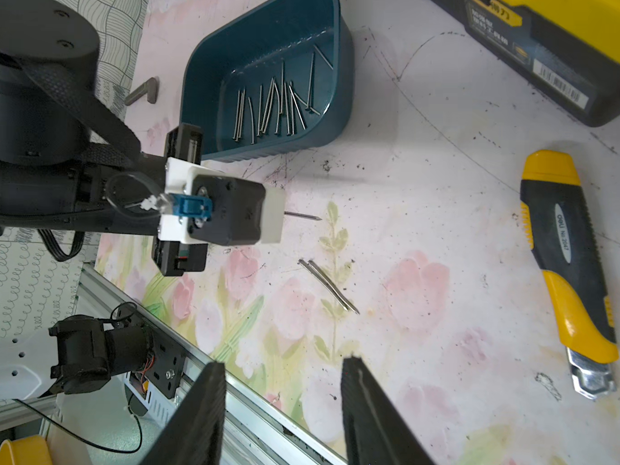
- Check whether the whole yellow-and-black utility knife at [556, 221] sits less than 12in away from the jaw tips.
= yes
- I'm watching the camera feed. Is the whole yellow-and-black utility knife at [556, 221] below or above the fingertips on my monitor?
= above
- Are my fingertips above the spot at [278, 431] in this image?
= yes
